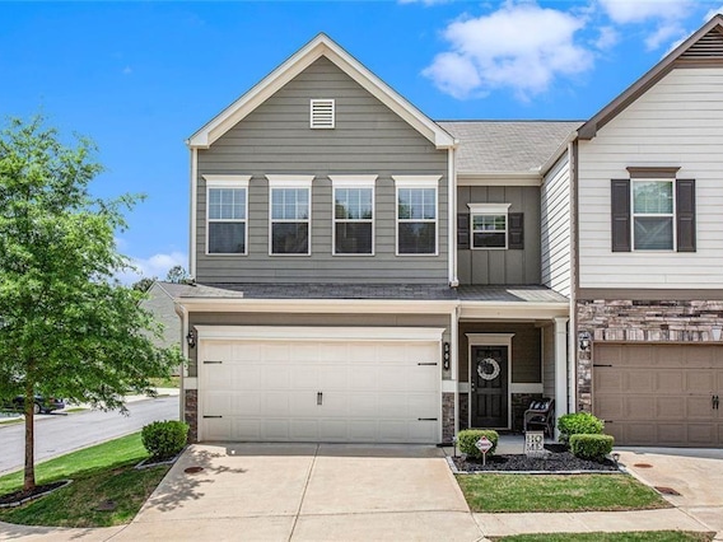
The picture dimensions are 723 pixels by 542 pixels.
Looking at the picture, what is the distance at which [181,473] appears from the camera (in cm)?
1206

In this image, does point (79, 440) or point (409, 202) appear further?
point (79, 440)

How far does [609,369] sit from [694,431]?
6.81 ft

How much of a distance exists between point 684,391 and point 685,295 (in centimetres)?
193

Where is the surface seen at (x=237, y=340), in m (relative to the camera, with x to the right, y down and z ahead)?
(-2.57, 1.44, 14.39)

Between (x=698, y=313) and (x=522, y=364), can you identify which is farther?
(x=522, y=364)

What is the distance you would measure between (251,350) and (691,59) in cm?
1090

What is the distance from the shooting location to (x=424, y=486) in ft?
37.0

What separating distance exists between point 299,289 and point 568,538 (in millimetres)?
7679

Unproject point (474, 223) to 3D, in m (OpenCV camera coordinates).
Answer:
(2.71, -1.15, 16.80)

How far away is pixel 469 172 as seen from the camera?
16425 millimetres

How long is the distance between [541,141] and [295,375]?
9.22 metres

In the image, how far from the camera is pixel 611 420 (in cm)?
1409

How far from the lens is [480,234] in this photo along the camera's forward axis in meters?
16.8

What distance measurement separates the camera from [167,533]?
9436mm

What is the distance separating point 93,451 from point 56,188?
733 cm

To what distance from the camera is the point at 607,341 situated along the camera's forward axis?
14143 mm

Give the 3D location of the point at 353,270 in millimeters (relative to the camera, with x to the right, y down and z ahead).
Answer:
(-182, -14, 15186)

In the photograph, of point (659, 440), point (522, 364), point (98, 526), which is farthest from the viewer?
point (522, 364)

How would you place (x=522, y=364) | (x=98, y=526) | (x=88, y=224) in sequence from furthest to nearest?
1. (x=522, y=364)
2. (x=88, y=224)
3. (x=98, y=526)

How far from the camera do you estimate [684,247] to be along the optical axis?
1416cm

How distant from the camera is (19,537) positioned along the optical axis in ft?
31.7

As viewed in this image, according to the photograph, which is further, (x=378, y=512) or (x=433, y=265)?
(x=433, y=265)
